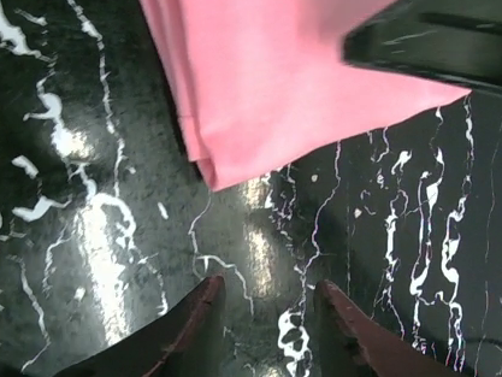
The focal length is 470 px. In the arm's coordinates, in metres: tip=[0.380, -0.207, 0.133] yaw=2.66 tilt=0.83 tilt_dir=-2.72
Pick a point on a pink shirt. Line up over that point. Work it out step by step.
Pink shirt: at (285, 45)
Where the gripper would land: (140, 217)
Offset right in the image ≈ 0.061 m
Offset up in the image ≈ 0.086 m
Image right, in the arm's axes = (cos(yaw), sin(yaw)) = (cos(2.66), sin(2.66)) = (-0.886, 0.463)
Image up, in the arm's axes = (-sin(yaw), cos(yaw)) = (-0.463, -0.886)
Move = offset right * image right + offset up * image up = 0.061 * (-0.886, 0.463) + 0.086 * (-0.463, -0.886) = (-0.094, -0.048) m
Target = tip + move = (0.380, -0.207) + (-0.094, -0.048) = (0.286, -0.255) m
Length of the move = sqrt((-0.094)^2 + (-0.048)^2) = 0.106 m
Lined up before moving (within 0.02 m)? 0.106 >= 0.02, so no
